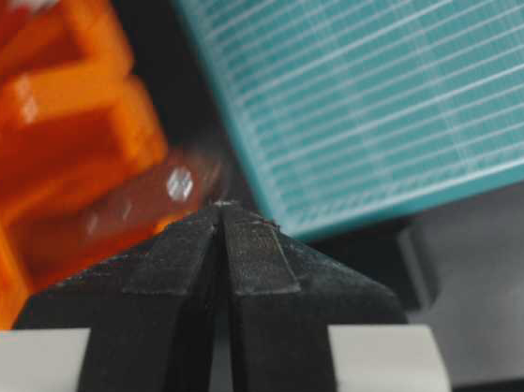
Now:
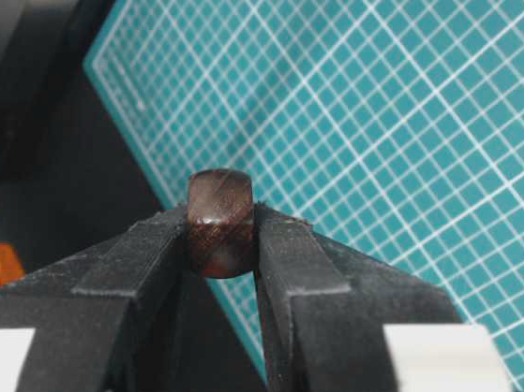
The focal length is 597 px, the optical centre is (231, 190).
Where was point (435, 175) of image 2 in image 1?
out of view
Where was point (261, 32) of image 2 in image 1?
out of view
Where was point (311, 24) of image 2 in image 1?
out of view
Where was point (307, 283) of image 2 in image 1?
on the gripper
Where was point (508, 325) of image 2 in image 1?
out of view
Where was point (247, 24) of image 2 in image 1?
out of view
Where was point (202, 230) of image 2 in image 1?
moved
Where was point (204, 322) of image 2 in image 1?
out of view
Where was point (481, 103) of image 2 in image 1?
out of view
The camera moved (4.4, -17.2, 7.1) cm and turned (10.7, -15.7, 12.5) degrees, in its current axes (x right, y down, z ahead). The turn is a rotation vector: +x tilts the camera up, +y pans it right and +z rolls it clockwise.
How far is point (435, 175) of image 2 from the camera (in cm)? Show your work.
Match in image 1: out of view, so can't triangulate
Depth ≈ 27.0 cm
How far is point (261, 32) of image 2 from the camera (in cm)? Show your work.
Match in image 1: out of view, so can't triangulate
Depth ≈ 32.6 cm
